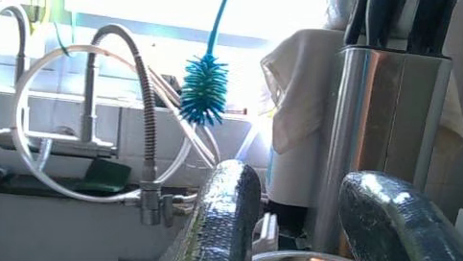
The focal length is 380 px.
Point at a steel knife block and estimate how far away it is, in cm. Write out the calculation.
Pixel: (384, 104)
Opposite edges: (321, 142), (429, 163)
Size in the image = √((429 − 321)² + (163 − 142)²) = 110 px
Physical size ≈ 11.6 cm
Depth = focal length × physical size ÷ size in the image = 380 × 11.6 ÷ 110 = 40.1 cm
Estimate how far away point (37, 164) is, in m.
0.515
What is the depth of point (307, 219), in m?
0.467
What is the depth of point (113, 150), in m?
0.568
